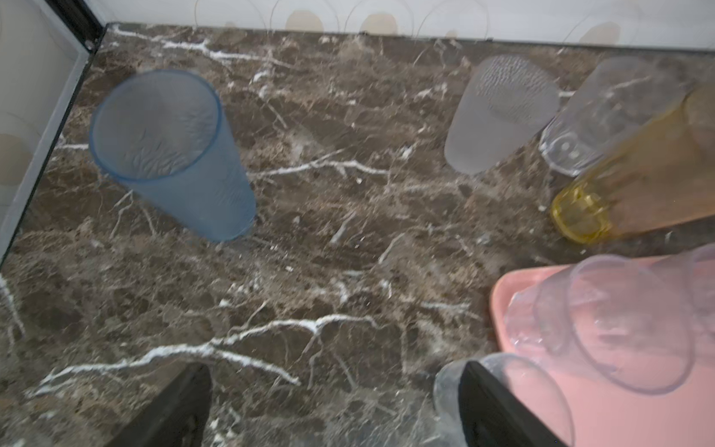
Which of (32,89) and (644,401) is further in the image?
(32,89)

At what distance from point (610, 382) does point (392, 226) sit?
19.3 cm

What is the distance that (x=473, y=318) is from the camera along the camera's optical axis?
0.968 ft

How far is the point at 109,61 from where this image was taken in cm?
35.4

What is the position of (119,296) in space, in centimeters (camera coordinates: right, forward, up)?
(-23.3, 26.4, -6.7)

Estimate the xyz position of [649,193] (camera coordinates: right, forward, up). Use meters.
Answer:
(0.225, 0.244, 0.022)

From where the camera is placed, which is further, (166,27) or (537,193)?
(166,27)

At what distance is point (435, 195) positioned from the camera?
336 mm

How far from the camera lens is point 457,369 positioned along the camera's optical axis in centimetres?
27.3

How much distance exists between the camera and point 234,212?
0.25 metres

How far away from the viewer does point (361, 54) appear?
0.40 metres

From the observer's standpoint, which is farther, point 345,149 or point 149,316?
point 345,149

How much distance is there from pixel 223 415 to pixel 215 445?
0.02 meters

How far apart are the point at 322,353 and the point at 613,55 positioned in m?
0.55

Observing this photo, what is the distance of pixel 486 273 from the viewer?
0.31 metres

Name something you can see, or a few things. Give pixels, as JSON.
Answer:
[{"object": "blue glass", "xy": [173, 150]}, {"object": "yellow glass", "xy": [638, 173]}]

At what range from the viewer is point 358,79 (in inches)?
15.05

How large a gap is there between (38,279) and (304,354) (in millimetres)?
273
